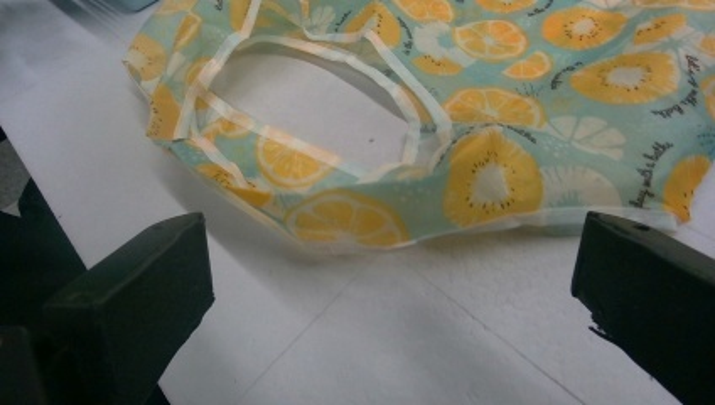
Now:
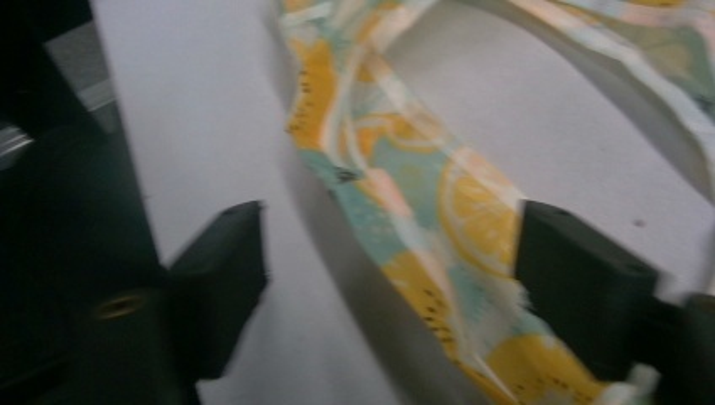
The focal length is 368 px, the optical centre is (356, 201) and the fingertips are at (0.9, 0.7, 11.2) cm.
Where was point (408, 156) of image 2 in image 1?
[235, 141]
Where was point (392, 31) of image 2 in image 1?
[210, 73]
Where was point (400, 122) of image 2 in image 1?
[225, 122]
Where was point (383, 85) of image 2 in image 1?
[213, 106]
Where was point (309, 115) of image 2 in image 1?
[161, 126]
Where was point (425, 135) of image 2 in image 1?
[242, 125]
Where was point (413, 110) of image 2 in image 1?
[230, 113]
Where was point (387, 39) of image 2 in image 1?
[209, 79]
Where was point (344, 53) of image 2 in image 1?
[181, 90]
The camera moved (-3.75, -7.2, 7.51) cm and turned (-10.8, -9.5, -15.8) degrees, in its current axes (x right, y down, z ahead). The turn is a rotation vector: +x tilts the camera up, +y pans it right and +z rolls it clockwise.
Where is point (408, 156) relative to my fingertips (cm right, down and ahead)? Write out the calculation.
Same point in image 1: (235, 141)
Lens distortion: small
Without the rotation = (235, 141) rotated by (10.8, 9.5, 15.8) degrees = (325, 47)
Shift in y = 47 - 156 = -109 px
Pixels from centre = 47 - 201 = -154 px
Depth = (focal length * move down - pixels from centre * move ahead) / shift = (368 * (-7.2) - (-154) * 7.51) / (-109) = (-2649.6 - (-1156.54)) / (-109) = -1493.06 / (-109) = 13.7 cm
Right of the camera = (x - centre x) * depth / focal length = (408 - 356) * 13.7 / 368 = 1.9 cm
Down from the camera = (y - centre y) * depth / focal length = (156 - 201) * 13.7 / 368 = -1.7 cm
From the fingertips = (right, down, depth) - fingertips = (1.9, -1.7, 13.7) - (0.9, 0.7, 11.2) = (1.0, -2.4, 2.5) cm
If I closed now, would that point be between the fingertips? no
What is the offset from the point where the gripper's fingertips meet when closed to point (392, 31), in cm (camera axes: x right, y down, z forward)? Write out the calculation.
Same point in image 1: (210, 73)
Lens distortion: small
Without the rotation = (210, 73) rotated by (10.8, 9.5, 15.8) degrees = (317, -32)
Shift in x = 317 - 392 = -75 px
Pixels from centre = 317 - 356 = -39 px
Depth = (focal length * move right - pixels from centre * move ahead) / shift = (368 * (-3.75) - (-39) * 7.51) / (-75) = (-1380 - (-292.89)) / (-75) = -1087.11 / (-75) = 14.5 cm
Right of the camera = (x - centre x) * depth / focal length = (392 - 356) * 14.5 / 368 = 1.4 cm
Down from the camera = (y - centre y) * depth / focal length = (31 - 201) * 14.5 / 368 = -6.7 cm
From the fingertips = (right, down, depth) - fingertips = (1.4, -6.7, 14.5) - (0.9, 0.7, 11.2) = (0.5, -7.4, 3.3) cm
If I closed now, would that point be between the fingertips? no
